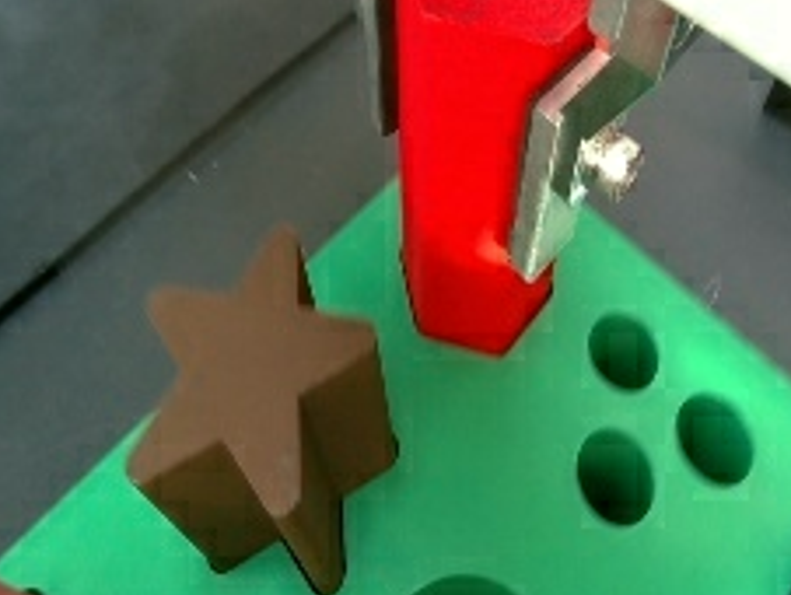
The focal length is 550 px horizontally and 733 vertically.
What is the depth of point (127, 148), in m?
0.269
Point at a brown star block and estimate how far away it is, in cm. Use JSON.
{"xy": [257, 407], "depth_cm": 11.4}
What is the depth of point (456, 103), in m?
0.122
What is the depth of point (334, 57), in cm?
32.3
